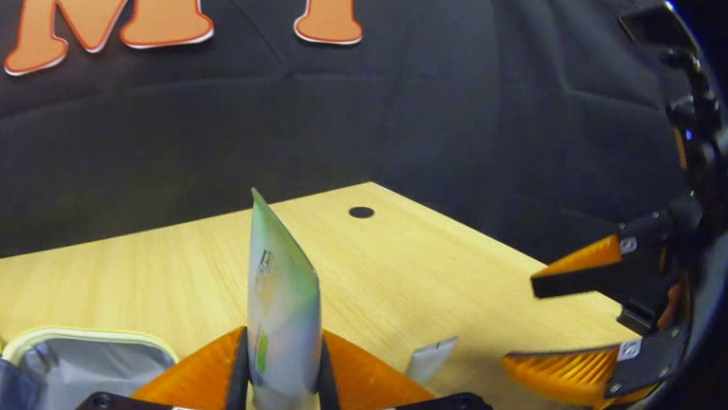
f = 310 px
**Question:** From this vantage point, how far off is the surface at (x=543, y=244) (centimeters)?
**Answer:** 73.2 cm.

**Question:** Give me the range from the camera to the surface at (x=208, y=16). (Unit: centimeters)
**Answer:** 39.0 cm.

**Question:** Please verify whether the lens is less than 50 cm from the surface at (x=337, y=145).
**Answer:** Nope.

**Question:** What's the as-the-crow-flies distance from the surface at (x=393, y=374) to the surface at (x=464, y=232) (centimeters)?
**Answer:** 55.3 cm.

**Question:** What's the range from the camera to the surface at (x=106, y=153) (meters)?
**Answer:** 0.394 m.

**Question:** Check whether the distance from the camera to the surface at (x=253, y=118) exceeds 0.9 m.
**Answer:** Nope.

